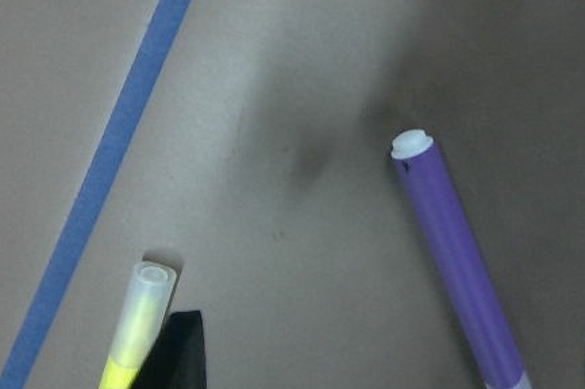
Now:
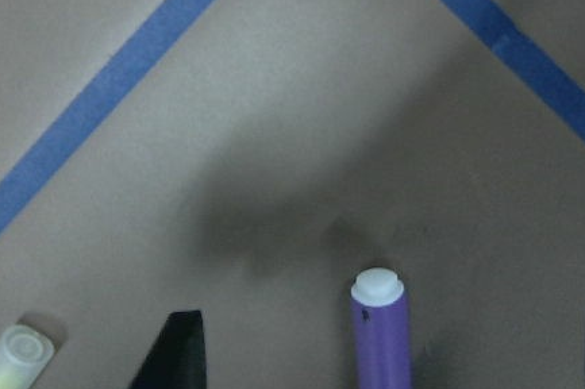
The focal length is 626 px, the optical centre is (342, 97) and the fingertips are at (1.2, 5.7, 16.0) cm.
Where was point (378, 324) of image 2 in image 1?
[419, 171]
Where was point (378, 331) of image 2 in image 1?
[421, 177]
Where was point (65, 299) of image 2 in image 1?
[173, 231]
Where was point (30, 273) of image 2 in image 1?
[140, 218]
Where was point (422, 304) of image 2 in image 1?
[454, 151]
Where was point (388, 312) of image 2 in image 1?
[426, 161]
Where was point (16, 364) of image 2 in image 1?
[151, 285]
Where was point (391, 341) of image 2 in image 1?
[435, 181]
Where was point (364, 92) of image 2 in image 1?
out of view
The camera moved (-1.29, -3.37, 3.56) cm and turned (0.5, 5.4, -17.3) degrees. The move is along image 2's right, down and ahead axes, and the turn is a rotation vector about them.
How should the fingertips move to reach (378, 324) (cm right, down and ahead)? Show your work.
Match in image 1: (419, 171)
Lens distortion: small
Corrected for the turn = (419, 171) rotated by (-0.5, -5.4, 17.3) degrees = (334, 187)
Parallax in y = 187 - 324 = -137 px
Pixels from centre = 187 - 97 = 90 px
Depth = (focal length * move down - pixels from centre * move ahead) / parallax = (626 * (-3.37) - 90 * 3.56) / (-137) = (-2109.62 - 320.4) / (-137) = -2430.02 / (-137) = 17.7 cm
Right of the camera = (x - centre x) * depth / focal length = (378 - 342) * 17.7 / 626 = 1.0 cm
Down from the camera = (y - centre y) * depth / focal length = (324 - 97) * 17.7 / 626 = 6.4 cm
Offset = (right, down, depth) - fingertips = (1.0, 6.4, 17.7) - (1.2, 5.7, 16.0) = (-0.2, 0.7, 1.7) cm
Between the fingers? no
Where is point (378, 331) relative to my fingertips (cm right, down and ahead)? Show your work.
Match in image 1: (421, 177)
Lens distortion: small
Corrected for the turn = (421, 177) rotated by (-0.5, -5.4, 17.3) degrees = (335, 193)
Parallax in y = 193 - 331 = -138 px
Pixels from centre = 193 - 97 = 96 px
Depth = (focal length * move down - pixels from centre * move ahead) / parallax = (626 * (-3.37) - 96 * 3.56) / (-138) = (-2109.62 - 341.76) / (-138) = -2451.38 / (-138) = 17.8 cm
Right of the camera = (x - centre x) * depth / focal length = (378 - 342) * 17.8 / 626 = 1.0 cm
Down from the camera = (y - centre y) * depth / focal length = (331 - 97) * 17.8 / 626 = 6.7 cm
Offset = (right, down, depth) - fingertips = (1.0, 6.7, 17.8) - (1.2, 5.7, 16.0) = (-0.2, 1.0, 1.8) cm
Between the fingers? no
